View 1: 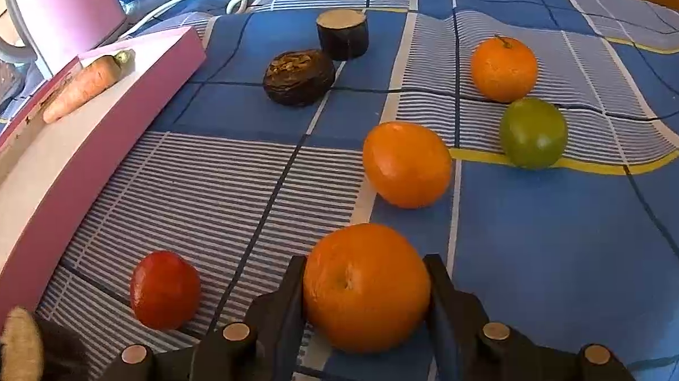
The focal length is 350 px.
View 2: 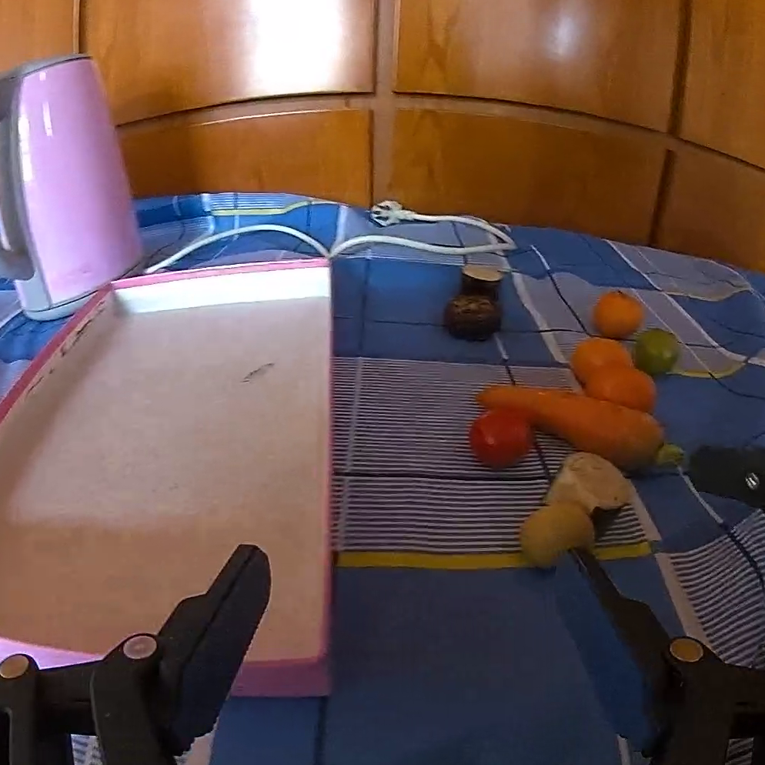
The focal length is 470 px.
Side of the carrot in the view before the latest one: left.
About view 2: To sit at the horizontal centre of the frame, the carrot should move left.
